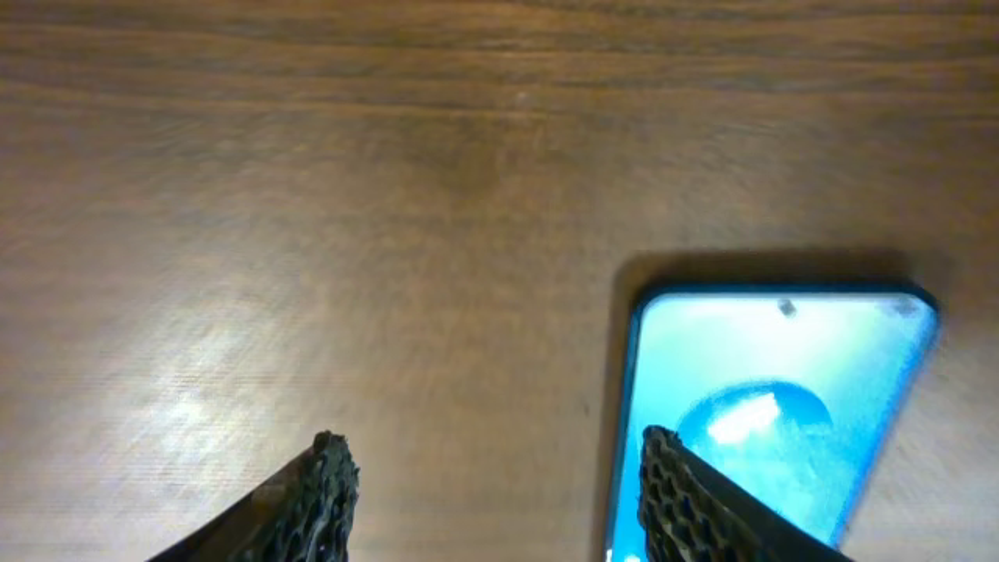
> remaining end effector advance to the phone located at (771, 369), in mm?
Approx. 37 mm.
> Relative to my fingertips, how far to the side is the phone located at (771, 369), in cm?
About 7.1 cm to the right.
